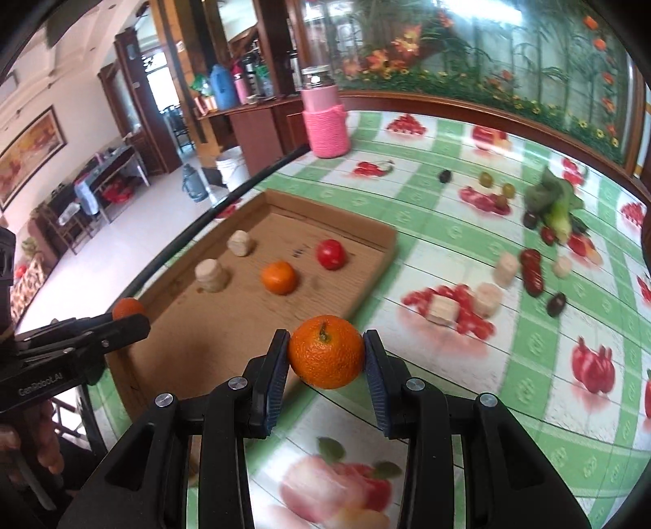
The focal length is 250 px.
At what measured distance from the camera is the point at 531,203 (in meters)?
0.27

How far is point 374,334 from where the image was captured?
0.367ft

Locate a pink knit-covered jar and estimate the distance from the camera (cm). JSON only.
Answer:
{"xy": [325, 121], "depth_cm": 39.0}

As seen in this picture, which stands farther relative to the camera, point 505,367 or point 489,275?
point 489,275

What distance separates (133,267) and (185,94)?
1515 mm

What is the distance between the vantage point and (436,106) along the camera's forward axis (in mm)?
846

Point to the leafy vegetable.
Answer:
[553,203]

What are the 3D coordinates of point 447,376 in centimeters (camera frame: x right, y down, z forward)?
(10.0, 8.4, 17.1)

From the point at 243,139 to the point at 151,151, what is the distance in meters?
2.48

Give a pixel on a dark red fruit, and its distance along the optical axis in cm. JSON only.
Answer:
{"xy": [532, 267], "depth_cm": 19.4}

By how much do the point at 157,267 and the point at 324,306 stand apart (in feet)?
0.87

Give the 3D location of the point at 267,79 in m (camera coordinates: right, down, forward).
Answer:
(-0.362, -1.243, 1.244)

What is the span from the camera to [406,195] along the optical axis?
0.33 m

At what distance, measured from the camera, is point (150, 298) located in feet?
0.81

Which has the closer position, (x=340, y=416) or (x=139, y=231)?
(x=340, y=416)

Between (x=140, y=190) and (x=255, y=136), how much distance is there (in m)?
2.67

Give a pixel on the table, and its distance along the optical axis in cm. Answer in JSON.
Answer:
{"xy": [447, 227], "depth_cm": 27.8}

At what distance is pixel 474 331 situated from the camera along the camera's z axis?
0.622ft

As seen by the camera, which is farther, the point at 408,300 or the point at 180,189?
the point at 180,189

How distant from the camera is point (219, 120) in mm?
1652

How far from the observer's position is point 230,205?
387mm
